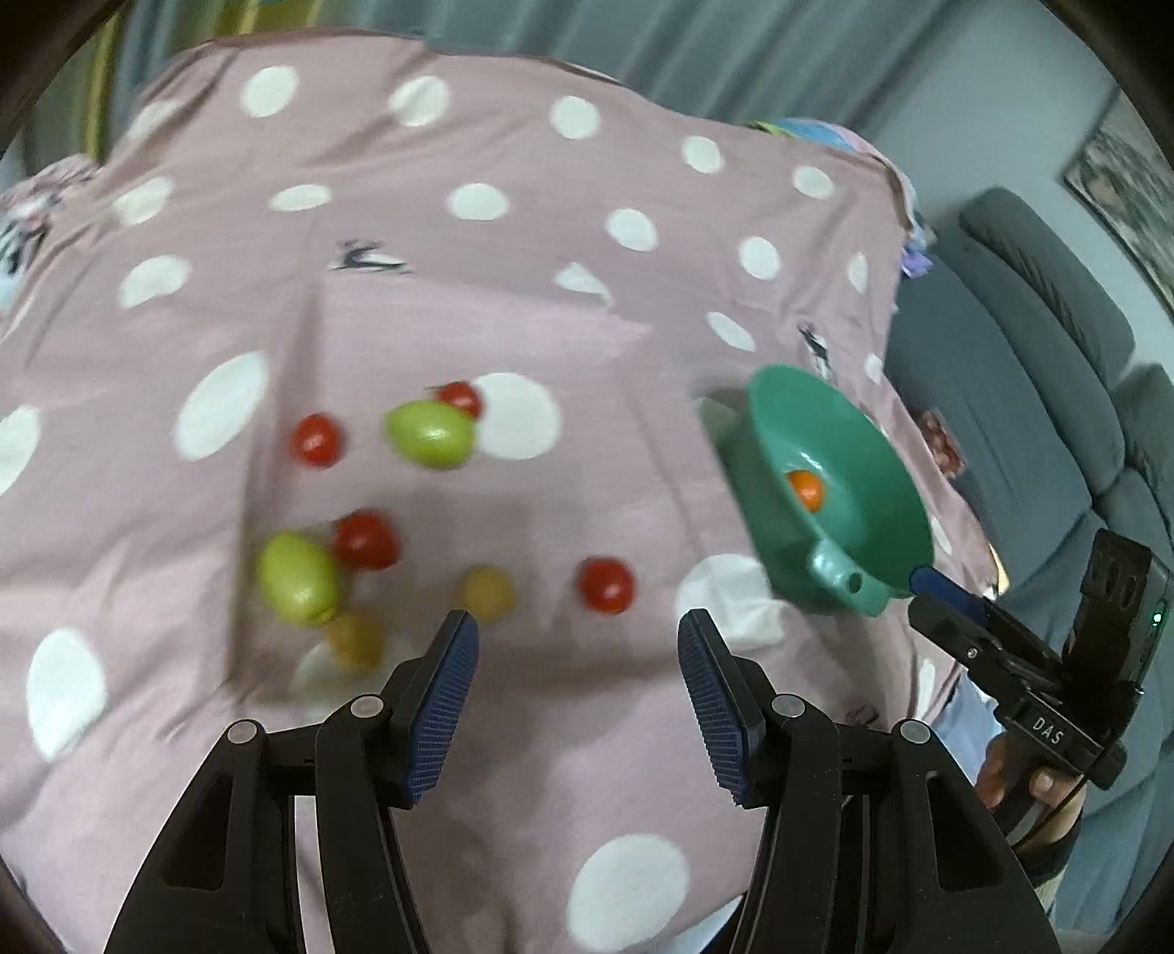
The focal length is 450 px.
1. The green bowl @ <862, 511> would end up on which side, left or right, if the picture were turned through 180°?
left
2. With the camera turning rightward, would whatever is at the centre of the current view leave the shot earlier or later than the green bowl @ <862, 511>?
earlier
